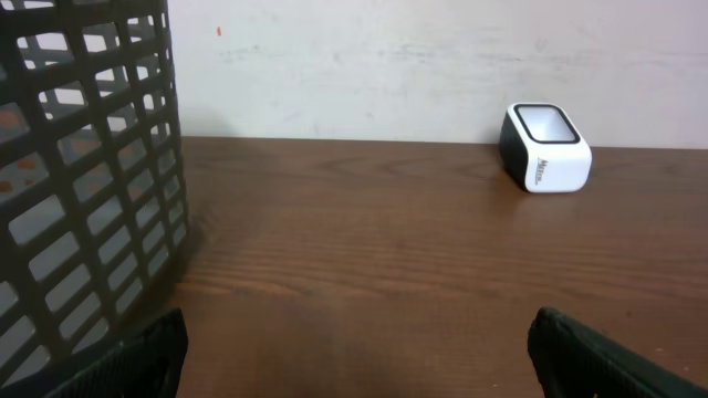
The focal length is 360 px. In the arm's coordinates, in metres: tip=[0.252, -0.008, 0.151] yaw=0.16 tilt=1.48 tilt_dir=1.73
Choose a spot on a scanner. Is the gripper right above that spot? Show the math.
Scanner: at (544, 171)
Spot straight below the gripper: below the image
Offset right in the image ≈ 0.245 m
Offset up in the image ≈ 0.345 m
Image right, in the arm's axes = (cos(yaw), sin(yaw)) = (cos(0.16), sin(0.16)) = (0.987, 0.159)
Image up, in the arm's axes = (-sin(yaw), cos(yaw)) = (-0.159, 0.987)
Move = offset right * image right + offset up * image up = 0.245 * (0.987, 0.159) + 0.345 * (-0.159, 0.987) = (0.187, 0.379) m
Goal = tip + move = (0.252, -0.008) + (0.187, 0.379) = (0.439, 0.371) m
Length of the move = sqrt(0.187^2 + 0.379^2) = 0.423 m
Lined up (within 0.02 m)? 0.423 >= 0.02, so no
